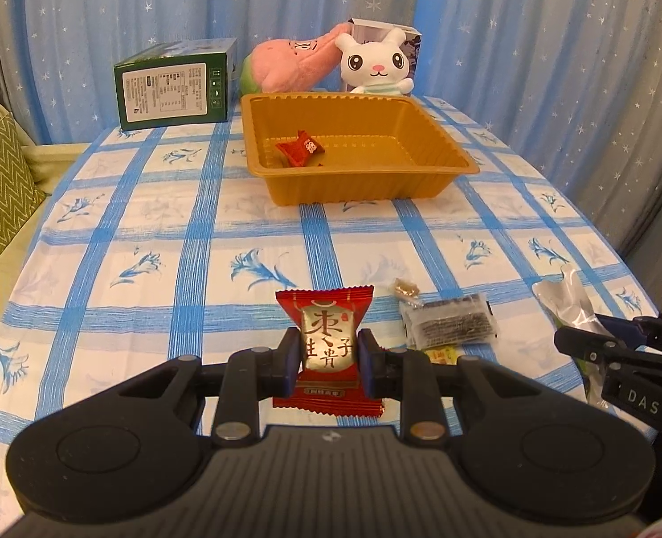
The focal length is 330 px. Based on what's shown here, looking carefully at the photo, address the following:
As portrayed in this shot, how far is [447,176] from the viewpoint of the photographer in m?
0.375

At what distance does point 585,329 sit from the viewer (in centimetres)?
16.7

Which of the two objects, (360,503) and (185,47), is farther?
(185,47)

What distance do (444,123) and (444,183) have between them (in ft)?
1.055

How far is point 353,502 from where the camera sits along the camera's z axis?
0.144 feet

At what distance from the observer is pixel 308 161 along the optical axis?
1.402ft

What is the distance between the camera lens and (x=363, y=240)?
0.340 metres

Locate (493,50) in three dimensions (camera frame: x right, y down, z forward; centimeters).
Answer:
(42.6, -56.2, 64.9)

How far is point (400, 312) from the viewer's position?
0.279 metres

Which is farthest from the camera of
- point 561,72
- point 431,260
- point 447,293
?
point 561,72

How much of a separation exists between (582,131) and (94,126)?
65.04 inches

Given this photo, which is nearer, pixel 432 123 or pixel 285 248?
pixel 285 248

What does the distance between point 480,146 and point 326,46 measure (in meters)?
0.350

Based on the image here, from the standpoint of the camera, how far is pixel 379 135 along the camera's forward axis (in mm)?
501

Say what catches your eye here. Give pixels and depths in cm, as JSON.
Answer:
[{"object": "gold tray", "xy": [451, 169], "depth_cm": 34.9}, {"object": "red date packet", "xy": [328, 345], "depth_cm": 14.3}]

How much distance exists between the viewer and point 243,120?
0.363 meters

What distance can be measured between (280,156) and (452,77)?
0.625 meters

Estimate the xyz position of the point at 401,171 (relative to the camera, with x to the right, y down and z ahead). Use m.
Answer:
(0.074, -0.102, 0.333)
